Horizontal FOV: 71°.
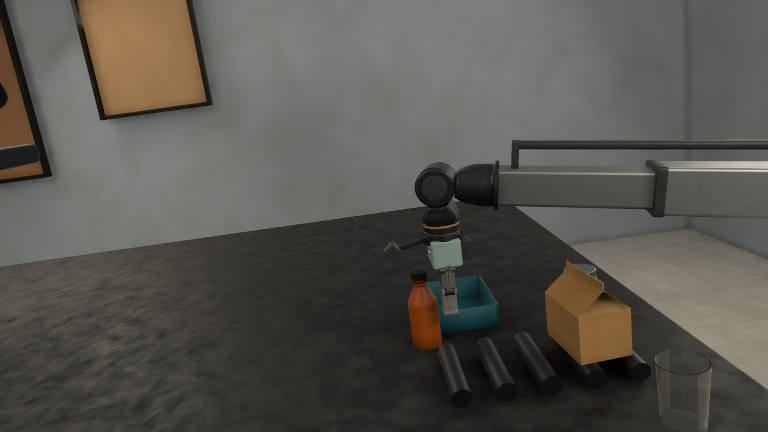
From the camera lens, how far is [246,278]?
1641 millimetres

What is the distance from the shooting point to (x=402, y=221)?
2.076 meters

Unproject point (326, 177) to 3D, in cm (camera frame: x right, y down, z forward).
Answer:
(-41.3, -27.6, 389.8)

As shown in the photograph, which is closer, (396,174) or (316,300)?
(316,300)

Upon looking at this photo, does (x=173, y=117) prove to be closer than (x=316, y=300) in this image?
No

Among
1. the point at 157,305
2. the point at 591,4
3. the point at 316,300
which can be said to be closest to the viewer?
the point at 316,300

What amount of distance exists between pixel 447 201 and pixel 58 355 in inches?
39.13

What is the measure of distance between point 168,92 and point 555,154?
2736mm

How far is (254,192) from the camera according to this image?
153.54 inches

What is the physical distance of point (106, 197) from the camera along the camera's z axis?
152.07 inches

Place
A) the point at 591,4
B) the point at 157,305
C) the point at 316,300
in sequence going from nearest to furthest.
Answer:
the point at 316,300, the point at 157,305, the point at 591,4

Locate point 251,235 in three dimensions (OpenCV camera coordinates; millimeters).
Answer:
(-535, 79, 2192)

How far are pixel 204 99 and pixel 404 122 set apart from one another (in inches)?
54.18

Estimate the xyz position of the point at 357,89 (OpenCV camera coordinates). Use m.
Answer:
(-0.184, -0.879, 3.773)

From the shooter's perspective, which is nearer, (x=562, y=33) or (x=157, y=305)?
(x=157, y=305)

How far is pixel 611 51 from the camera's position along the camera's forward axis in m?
3.790

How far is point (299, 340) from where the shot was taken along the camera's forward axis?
1162mm

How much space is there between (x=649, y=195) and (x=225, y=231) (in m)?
3.488

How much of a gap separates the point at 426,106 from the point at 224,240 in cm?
208.5

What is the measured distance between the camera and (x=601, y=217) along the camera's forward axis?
13.293ft

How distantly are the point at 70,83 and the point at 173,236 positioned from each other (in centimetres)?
123.4

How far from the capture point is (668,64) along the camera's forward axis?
3826mm

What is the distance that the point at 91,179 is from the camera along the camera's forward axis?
383.1cm
